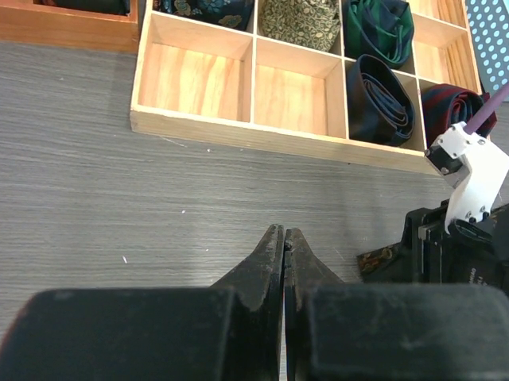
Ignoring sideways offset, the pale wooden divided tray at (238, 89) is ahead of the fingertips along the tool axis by 26.5 cm.
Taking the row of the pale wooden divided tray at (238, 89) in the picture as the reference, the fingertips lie below it.
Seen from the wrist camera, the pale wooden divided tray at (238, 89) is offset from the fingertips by 5.6 cm to the left.
